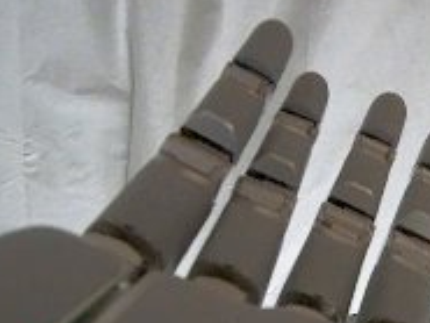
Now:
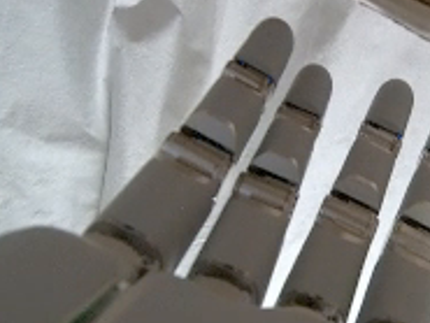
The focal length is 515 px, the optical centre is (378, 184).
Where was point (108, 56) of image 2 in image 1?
[126, 7]
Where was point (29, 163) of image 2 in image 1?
[61, 117]
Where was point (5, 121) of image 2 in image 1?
[38, 77]
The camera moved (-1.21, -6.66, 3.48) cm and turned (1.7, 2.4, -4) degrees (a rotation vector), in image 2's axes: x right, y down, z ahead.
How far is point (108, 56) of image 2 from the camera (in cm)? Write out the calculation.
In image 1: (126, 7)
Lens distortion: small, but non-square pixels can throw off triangulation
Estimated depth ~ 56.3 cm
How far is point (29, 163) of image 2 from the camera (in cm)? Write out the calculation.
In image 1: (61, 117)
Lens distortion: small, but non-square pixels can throw off triangulation
Estimated depth ~ 59.4 cm
